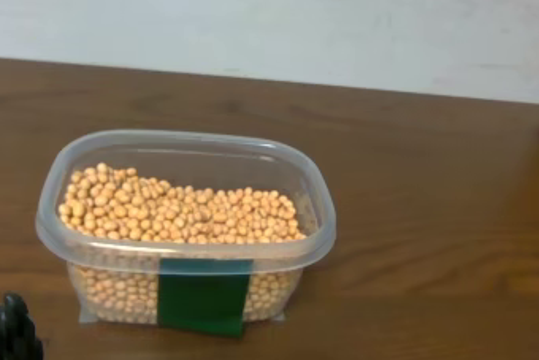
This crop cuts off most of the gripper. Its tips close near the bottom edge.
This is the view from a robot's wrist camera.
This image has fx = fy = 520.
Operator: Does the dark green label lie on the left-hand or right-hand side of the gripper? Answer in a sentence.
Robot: Compared with the jaws, the dark green label is off to the left.
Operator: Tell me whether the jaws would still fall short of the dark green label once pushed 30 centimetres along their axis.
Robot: No.
